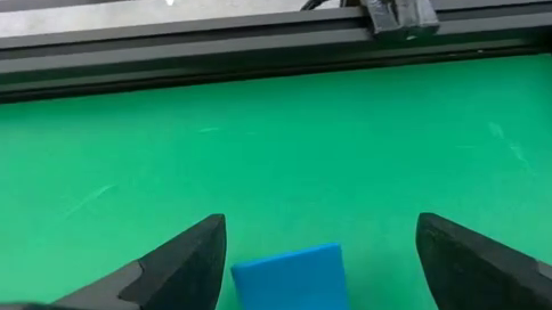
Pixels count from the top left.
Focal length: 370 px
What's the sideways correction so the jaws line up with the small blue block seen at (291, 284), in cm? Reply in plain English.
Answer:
With respect to the gripper tips, the lateral displacement of the small blue block seen at (291, 284) is 0.8 centimeters to the left.
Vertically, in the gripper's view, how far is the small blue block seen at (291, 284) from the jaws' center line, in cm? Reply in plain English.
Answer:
On the wrist cam picture, the small blue block seen at (291, 284) is away from where the fingers aim, vertically, by 0.9 centimeters down.
